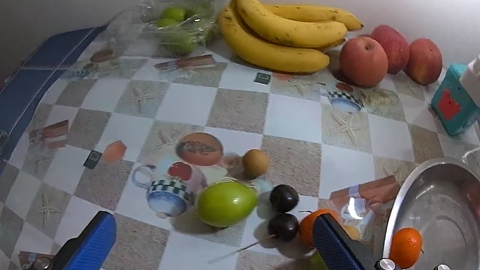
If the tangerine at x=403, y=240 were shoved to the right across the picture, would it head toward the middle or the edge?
the edge

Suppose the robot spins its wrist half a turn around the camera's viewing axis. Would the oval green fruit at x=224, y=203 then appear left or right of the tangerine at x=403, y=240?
right

